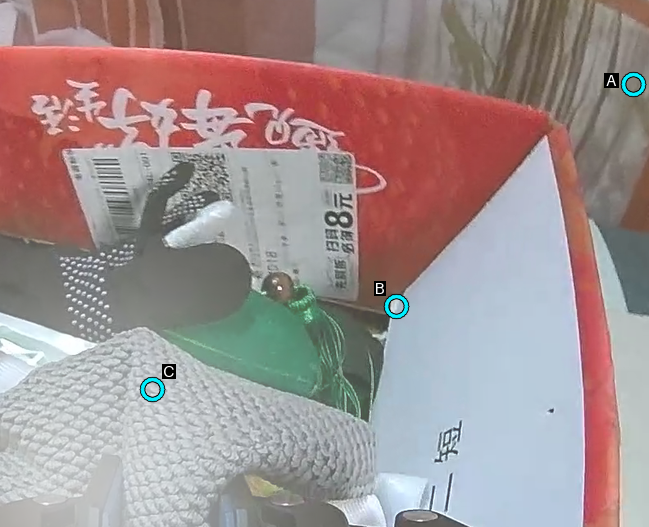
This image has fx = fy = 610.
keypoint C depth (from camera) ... 0.127 m
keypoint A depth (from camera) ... 0.437 m
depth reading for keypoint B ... 0.279 m
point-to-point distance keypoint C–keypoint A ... 0.462 m
